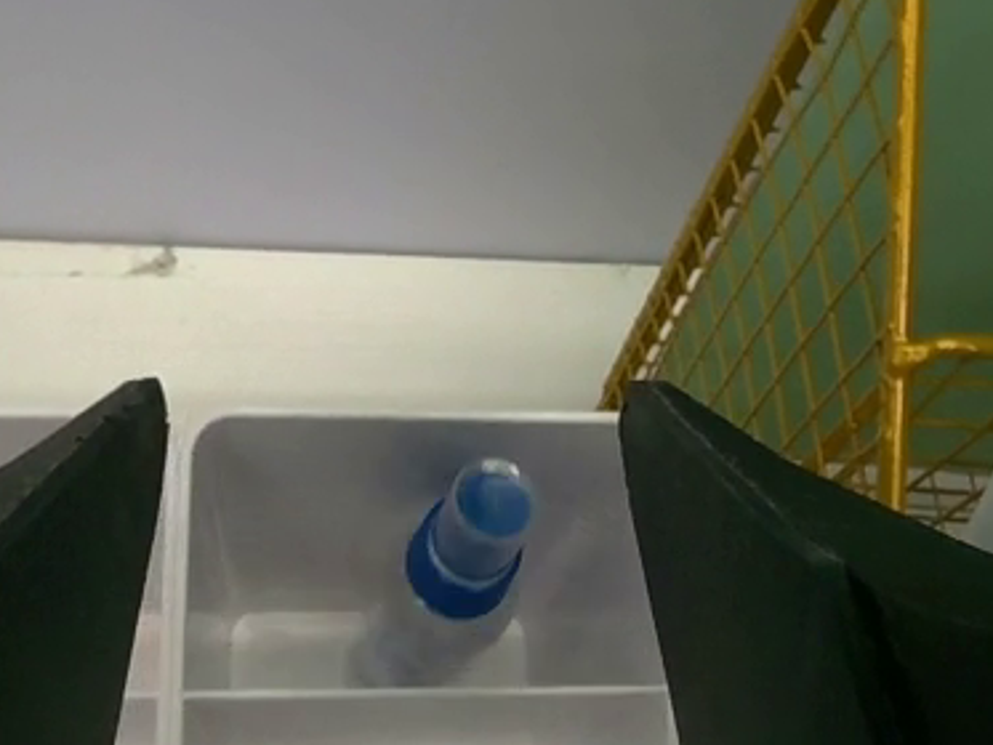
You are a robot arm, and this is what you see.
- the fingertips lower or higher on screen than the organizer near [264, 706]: higher
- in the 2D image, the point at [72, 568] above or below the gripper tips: below
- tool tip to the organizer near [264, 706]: 0.080 m
